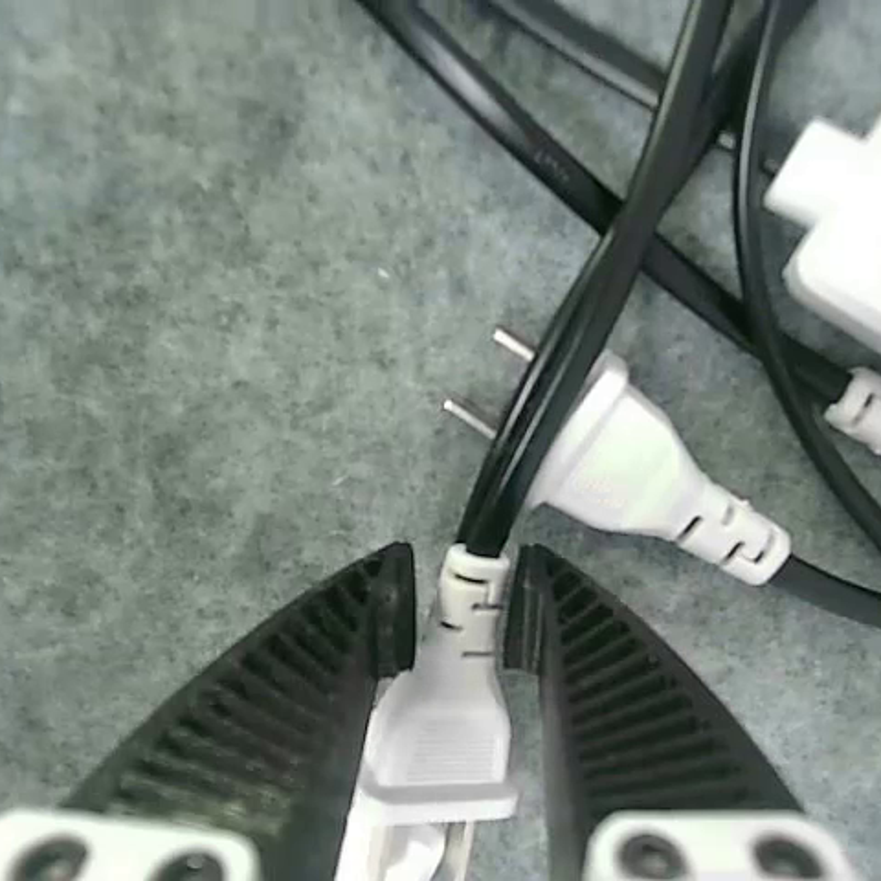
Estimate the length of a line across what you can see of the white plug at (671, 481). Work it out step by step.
Real size ≈ 3.7 cm
Edge pixels: (564, 428), (788, 540)
Size in the image = √((788 - 564)² + (540 - 428)²) = 250 px
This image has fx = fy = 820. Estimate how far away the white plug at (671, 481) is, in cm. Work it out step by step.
Depth = focal length × real size / size in the image = 820 × 3.7 / 250 = 12.1 cm
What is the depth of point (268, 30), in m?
0.117
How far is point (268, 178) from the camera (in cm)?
12.2
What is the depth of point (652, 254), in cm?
11.5
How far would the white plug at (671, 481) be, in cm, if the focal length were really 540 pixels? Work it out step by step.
Depth = focal length × real size / size in the image = 540 × 3.7 / 250 = 8.0 cm
